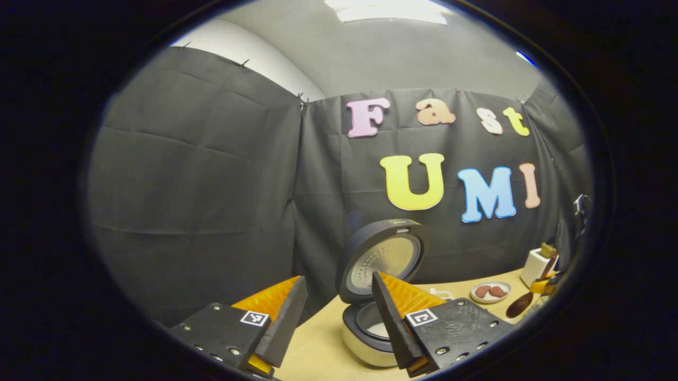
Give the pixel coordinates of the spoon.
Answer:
(520, 304)

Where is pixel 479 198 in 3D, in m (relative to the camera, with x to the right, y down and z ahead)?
(0.743, 0.038, 0.678)

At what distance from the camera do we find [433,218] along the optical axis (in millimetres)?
758

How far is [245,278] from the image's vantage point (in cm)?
61.4

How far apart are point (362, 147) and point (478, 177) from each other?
71.2 centimetres

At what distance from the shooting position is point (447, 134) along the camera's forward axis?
2.621 feet

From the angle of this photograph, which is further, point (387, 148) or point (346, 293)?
point (387, 148)

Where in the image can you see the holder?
(536, 265)

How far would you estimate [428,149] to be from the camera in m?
0.826

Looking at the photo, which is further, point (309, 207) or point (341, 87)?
point (341, 87)

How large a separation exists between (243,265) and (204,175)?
0.495 meters

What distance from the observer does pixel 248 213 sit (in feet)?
2.375

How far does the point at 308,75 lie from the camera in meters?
2.173

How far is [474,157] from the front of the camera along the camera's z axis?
2.359ft

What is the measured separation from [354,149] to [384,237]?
0.772 metres

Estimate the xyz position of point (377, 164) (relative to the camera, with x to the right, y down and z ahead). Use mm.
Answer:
(210, -174, 906)

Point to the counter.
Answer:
(318, 349)

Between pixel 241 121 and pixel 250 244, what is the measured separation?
714 millimetres

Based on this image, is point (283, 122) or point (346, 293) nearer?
point (346, 293)

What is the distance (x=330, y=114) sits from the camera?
1103 mm

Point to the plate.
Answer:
(491,291)
